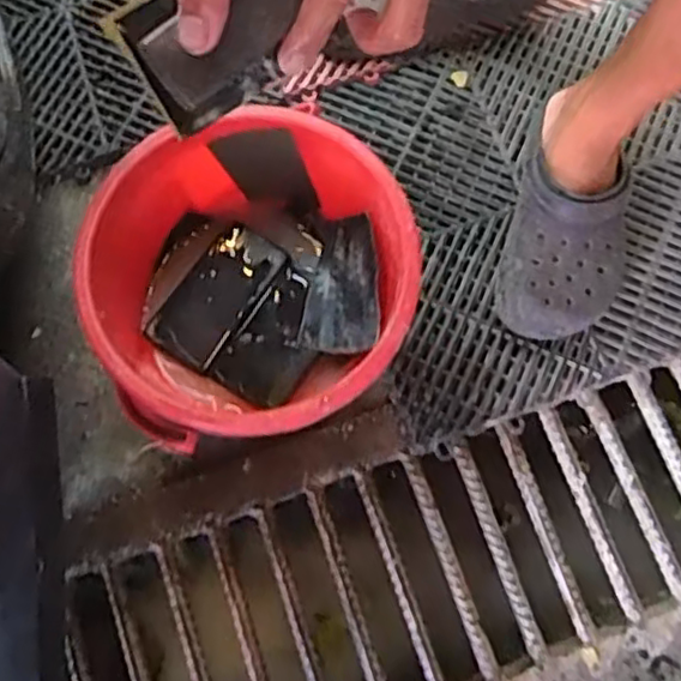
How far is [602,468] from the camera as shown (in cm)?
86.6

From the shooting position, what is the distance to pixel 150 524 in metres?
0.740

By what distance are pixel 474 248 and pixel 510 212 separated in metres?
0.055

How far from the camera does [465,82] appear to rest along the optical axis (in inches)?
32.93

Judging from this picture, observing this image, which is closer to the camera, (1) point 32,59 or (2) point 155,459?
(2) point 155,459

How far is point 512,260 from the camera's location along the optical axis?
2.456 ft

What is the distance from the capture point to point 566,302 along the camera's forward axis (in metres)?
0.731

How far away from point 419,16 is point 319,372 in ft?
1.065

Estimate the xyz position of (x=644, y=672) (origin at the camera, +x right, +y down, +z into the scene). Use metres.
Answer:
(0.272, 0.296, 0.712)

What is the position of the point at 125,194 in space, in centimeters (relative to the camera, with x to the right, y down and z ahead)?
(-16.5, -11.2, 58.8)

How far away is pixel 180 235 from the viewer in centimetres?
68.2

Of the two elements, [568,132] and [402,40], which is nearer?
[402,40]

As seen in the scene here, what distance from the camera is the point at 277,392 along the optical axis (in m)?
0.651

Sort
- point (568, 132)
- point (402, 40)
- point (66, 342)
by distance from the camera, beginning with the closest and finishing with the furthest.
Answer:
point (402, 40) < point (568, 132) < point (66, 342)

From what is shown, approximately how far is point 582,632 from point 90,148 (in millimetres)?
689

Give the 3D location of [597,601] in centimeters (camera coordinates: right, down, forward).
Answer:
(27.6, 27.9, 84.9)

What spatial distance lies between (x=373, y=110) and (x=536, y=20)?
21.3cm

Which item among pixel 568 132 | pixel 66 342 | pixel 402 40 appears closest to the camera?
pixel 402 40

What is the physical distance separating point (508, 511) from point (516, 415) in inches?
6.28

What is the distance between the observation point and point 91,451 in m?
0.758

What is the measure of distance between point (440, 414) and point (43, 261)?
17.13 inches

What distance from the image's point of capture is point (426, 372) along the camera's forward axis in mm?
758

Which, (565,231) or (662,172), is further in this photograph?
(662,172)
